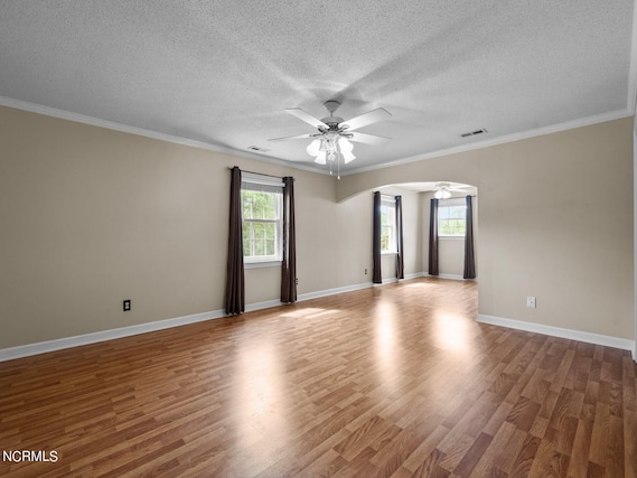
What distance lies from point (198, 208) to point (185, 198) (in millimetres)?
229

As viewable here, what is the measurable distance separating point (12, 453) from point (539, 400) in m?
3.37

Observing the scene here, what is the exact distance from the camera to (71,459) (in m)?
1.66

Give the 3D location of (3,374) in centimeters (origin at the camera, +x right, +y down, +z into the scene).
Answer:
(-277, 119, 269)

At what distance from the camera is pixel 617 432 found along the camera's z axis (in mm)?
1884

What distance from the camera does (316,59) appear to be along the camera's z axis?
2332mm

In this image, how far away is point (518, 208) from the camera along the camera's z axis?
4.01 meters

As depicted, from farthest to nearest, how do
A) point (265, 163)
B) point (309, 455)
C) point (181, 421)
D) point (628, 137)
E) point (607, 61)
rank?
1. point (265, 163)
2. point (628, 137)
3. point (607, 61)
4. point (181, 421)
5. point (309, 455)

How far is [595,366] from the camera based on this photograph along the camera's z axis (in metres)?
2.86

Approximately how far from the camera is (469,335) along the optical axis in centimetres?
374

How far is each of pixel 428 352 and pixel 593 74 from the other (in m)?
2.86

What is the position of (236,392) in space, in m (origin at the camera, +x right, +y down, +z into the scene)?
(-0.64, 1.19, 2.39)

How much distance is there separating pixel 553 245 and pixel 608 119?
148 cm

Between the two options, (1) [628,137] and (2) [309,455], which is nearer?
(2) [309,455]

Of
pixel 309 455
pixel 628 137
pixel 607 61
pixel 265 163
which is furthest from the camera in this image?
pixel 265 163

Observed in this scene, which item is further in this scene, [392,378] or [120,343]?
[120,343]

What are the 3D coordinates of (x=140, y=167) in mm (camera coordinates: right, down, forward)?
(-2268, -913, 3902)

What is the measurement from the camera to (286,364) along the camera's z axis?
292 cm

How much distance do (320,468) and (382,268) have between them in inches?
252

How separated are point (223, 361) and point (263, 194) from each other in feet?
10.0

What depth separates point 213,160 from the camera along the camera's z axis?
4.59 metres

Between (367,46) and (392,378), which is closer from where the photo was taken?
(367,46)

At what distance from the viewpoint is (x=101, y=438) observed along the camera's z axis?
184cm
